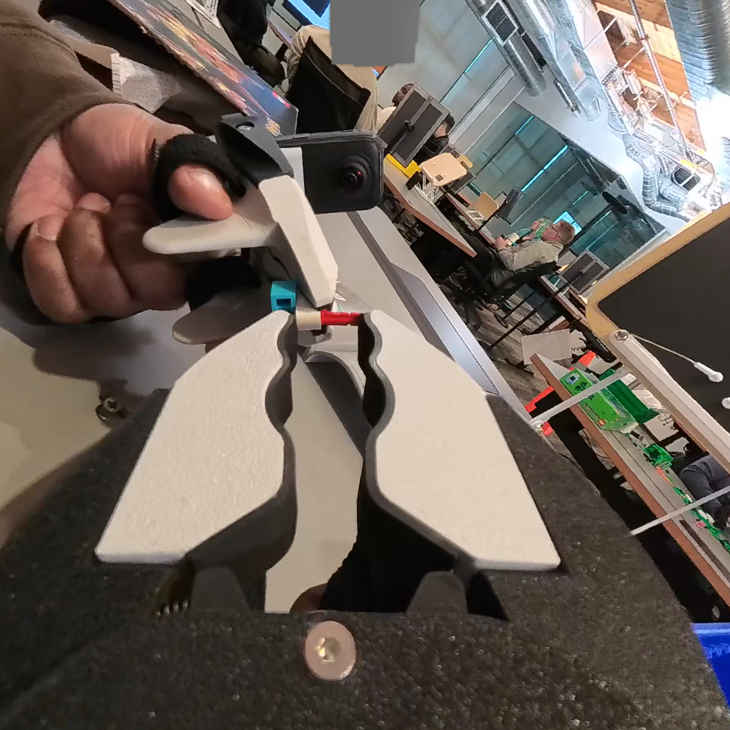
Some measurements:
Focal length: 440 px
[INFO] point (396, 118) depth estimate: 211.1 centimetres
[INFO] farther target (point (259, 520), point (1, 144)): point (1, 144)
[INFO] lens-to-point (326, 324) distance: 14.3 centimetres
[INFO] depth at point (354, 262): 58.6 centimetres
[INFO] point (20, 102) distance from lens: 18.1 centimetres
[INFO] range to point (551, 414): 56.0 centimetres
